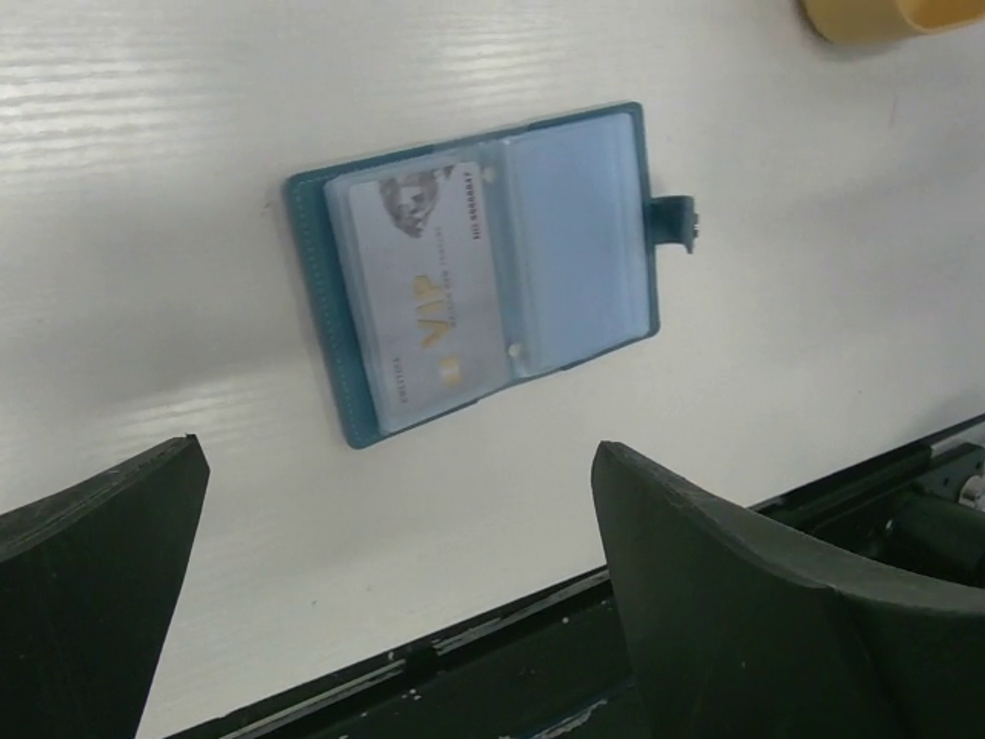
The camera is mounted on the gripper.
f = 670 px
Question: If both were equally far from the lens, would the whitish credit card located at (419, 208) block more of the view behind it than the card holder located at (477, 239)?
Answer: No

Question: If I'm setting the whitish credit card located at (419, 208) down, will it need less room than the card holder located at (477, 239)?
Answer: Yes

